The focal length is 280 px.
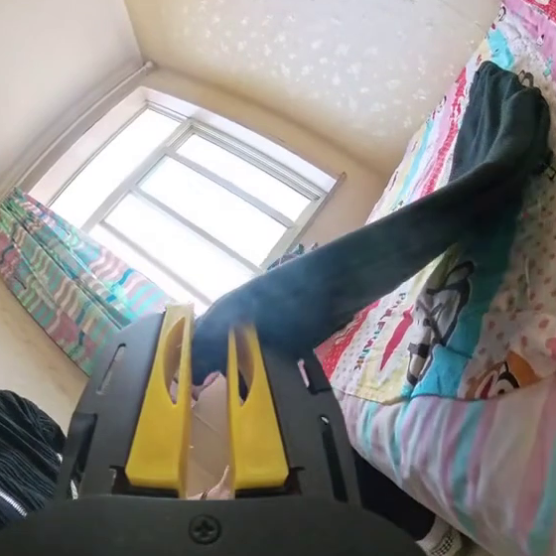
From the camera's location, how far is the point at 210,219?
214.3 centimetres

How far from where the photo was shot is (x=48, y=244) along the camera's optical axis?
5.169 ft

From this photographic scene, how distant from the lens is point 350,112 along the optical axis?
73.76 inches

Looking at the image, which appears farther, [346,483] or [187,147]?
[187,147]

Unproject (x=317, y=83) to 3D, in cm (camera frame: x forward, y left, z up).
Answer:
(179.2, -35.9, 139.2)

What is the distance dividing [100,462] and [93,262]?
2.01m

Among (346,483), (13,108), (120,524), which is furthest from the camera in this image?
(13,108)

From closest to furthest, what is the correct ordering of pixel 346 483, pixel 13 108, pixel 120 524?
pixel 120 524
pixel 346 483
pixel 13 108

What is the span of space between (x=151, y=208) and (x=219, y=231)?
598mm

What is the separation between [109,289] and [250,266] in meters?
1.02

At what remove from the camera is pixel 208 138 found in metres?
2.32

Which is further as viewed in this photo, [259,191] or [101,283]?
[259,191]

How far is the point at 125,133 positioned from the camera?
218.2 cm

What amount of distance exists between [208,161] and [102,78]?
1.30 meters

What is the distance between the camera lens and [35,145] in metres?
1.64

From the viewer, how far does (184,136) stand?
2.27 m

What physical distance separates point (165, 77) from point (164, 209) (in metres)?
1.45

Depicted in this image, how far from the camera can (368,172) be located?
2.21 meters

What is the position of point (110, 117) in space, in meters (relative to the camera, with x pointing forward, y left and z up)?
(2.017, 1.410, 1.539)

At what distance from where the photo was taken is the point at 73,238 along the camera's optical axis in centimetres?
166.6

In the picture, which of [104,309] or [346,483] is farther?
[104,309]

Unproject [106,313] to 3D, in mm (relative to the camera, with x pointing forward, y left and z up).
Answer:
(1500, 1064, -204)

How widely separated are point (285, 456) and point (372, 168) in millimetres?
2484
